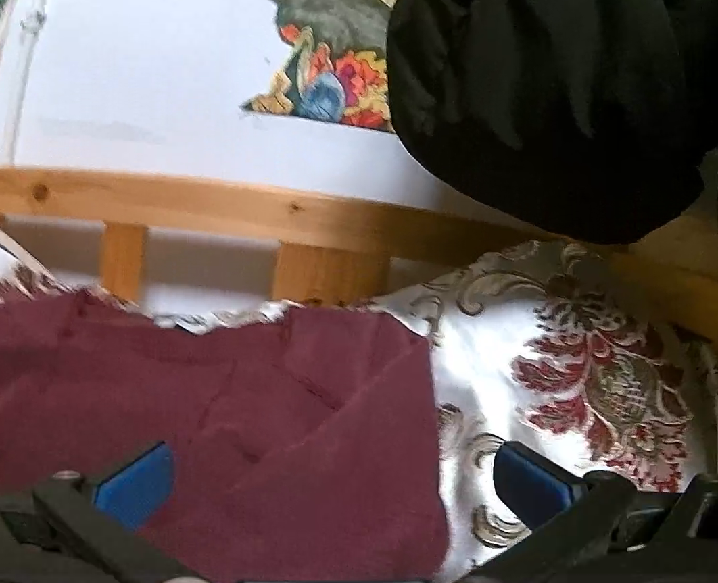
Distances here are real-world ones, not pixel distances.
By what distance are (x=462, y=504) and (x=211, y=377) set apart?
0.613 feet

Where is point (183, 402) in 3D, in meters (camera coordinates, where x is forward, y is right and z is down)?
(0.305, -0.113, 0.071)

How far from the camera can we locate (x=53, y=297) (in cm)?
42.2

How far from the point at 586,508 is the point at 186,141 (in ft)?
1.835

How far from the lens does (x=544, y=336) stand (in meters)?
0.342

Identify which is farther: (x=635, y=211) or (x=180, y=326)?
(x=180, y=326)

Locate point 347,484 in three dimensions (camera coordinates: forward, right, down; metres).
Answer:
(0.253, -0.005, 0.102)

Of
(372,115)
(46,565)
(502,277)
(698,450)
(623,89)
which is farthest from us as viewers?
(372,115)

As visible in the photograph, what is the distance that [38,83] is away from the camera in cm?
49.5

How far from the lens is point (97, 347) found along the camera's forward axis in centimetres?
34.5

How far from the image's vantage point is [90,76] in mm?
506

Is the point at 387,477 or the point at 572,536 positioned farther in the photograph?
the point at 387,477

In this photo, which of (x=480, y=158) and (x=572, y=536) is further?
(x=480, y=158)

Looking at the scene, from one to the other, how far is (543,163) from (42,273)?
0.498 m

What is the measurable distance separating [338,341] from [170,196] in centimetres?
24.2

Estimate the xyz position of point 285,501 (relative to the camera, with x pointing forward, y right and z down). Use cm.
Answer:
(24.4, -3.8, 10.9)

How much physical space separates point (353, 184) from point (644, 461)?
42.3 centimetres

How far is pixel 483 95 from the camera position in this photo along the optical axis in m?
0.278

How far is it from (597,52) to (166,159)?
46.3cm

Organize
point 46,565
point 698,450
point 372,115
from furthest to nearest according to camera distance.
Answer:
point 372,115, point 698,450, point 46,565

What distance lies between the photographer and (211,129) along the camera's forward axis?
1.767 feet

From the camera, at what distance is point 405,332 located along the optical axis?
1.241ft

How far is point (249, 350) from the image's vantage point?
0.398 m
